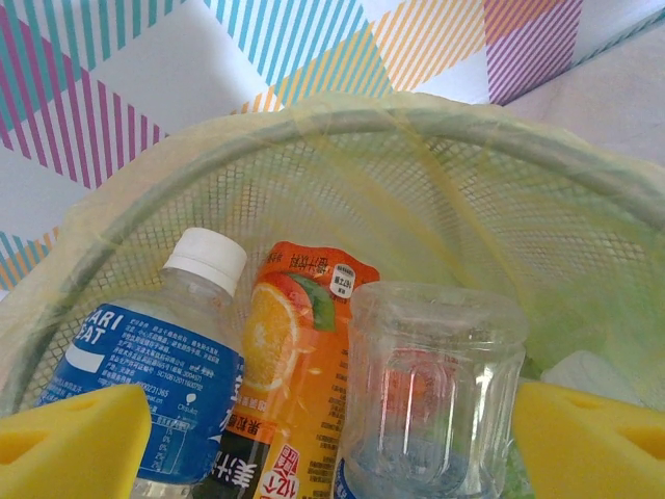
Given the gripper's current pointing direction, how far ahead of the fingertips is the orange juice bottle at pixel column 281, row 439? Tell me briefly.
About 43 mm along the axis.
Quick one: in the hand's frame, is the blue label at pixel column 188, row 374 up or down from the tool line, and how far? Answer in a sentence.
The TCP, moving up or down in the gripper's own frame to center on the blue label at pixel column 188, row 374, needs to go 24 mm down.
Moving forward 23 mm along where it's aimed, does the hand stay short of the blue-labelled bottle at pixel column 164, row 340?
yes
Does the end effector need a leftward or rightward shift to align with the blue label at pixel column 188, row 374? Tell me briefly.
My answer: left.
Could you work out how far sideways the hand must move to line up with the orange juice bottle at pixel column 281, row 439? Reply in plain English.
For the orange juice bottle at pixel column 281, row 439: 19 mm left.
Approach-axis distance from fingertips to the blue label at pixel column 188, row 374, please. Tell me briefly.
36 mm ahead.
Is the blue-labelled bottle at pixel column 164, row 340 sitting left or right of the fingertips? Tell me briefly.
Hmm, left.
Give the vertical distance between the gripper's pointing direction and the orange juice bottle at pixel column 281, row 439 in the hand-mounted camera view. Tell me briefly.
Estimate: 64 mm down.
